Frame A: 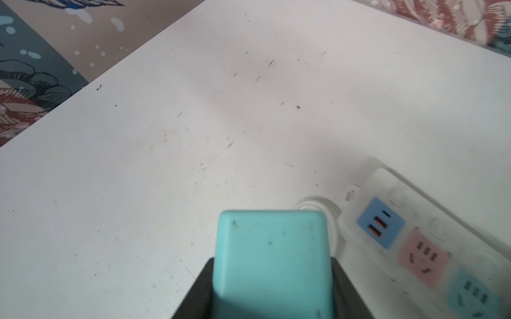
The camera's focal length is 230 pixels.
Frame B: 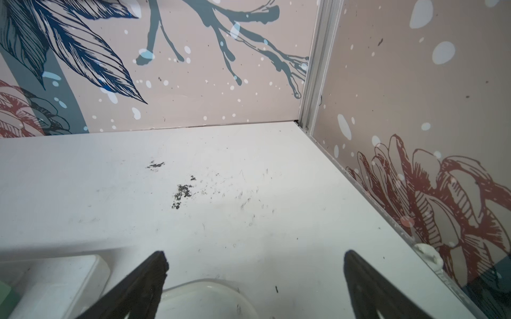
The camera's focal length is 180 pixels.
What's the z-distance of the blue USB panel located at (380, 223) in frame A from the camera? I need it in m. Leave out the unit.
0.219
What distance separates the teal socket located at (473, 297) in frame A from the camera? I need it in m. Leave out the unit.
0.185
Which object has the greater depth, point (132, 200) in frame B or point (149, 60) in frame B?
point (149, 60) in frame B
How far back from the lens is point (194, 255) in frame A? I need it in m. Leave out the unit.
0.265
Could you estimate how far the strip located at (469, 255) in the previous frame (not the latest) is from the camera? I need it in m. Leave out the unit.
0.195
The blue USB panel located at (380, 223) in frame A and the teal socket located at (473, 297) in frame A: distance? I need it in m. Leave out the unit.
0.083
